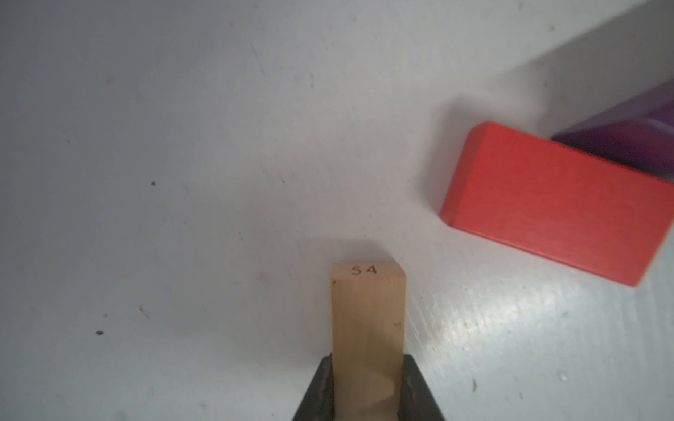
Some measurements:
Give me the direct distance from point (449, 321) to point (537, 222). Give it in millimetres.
44 millimetres

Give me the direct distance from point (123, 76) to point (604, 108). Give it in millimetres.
154 millimetres

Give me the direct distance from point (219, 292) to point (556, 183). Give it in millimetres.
116 millimetres

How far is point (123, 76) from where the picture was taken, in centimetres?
8.7 centimetres

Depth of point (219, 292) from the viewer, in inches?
3.8 inches

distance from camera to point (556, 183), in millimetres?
62 millimetres

